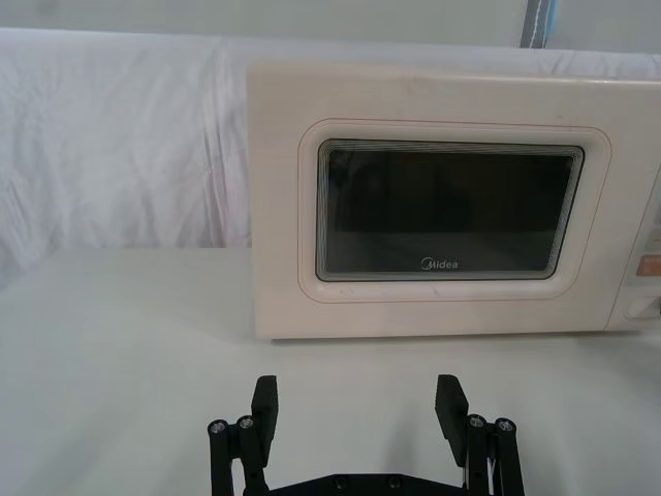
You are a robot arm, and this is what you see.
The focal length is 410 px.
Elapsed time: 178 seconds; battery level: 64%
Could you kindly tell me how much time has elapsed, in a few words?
178 seconds
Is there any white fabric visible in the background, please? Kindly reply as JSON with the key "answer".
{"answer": "yes"}
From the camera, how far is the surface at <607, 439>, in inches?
12.0 inches
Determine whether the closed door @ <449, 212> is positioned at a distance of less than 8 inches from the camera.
nope
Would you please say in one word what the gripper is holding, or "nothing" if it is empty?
nothing
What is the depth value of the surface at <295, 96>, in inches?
11.8 inches
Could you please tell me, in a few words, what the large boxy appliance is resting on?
On a white surface
